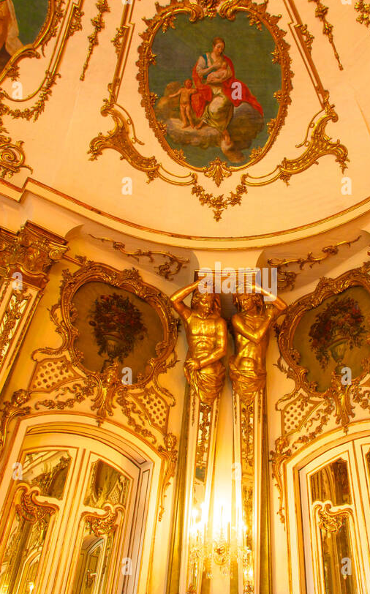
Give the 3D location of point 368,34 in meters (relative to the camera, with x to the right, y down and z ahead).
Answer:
(2.35, -3.34, 6.93)

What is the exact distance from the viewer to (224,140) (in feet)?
26.6

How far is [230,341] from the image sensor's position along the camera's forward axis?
7.92 metres

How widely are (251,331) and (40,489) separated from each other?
10.8 feet

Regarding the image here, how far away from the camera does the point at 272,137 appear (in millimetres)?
7894

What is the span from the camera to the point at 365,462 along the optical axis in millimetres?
6024

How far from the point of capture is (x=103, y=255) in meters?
7.92

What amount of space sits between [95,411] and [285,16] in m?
5.79

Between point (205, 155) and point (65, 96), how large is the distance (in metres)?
2.06

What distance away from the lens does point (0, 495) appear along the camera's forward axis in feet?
18.7

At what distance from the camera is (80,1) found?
742cm

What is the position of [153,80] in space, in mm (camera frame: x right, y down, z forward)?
(-428, -3035, 7917)

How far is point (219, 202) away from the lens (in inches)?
321

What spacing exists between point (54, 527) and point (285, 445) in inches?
115

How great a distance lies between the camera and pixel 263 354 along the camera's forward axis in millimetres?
7527

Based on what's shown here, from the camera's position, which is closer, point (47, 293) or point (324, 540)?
point (324, 540)

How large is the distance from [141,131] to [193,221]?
145 centimetres

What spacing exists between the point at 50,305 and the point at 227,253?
2.54 m

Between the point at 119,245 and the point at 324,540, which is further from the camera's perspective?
the point at 119,245

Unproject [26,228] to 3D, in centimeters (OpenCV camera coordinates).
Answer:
(-191, -82, 693)
